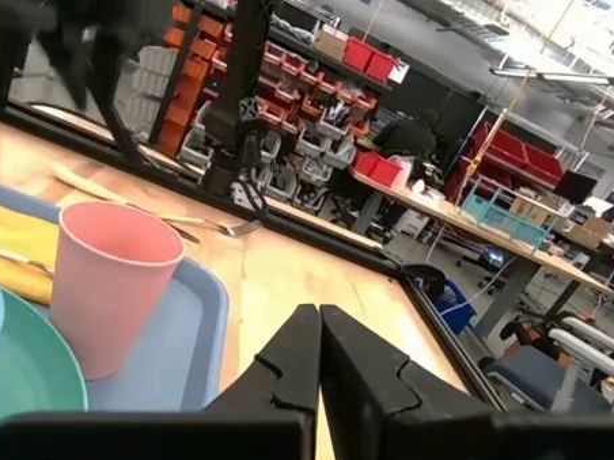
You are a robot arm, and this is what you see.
Q: If the picture were gradually cropped from its right side, which of the cup located at column 124, row 292 or the fork located at column 235, row 231 would survive longer?
A: the cup
Q: If someone named the wrong side of the cup located at column 124, row 292 for the fork located at column 235, row 231 from the camera's view, which side would the error say: left or right?
A: left
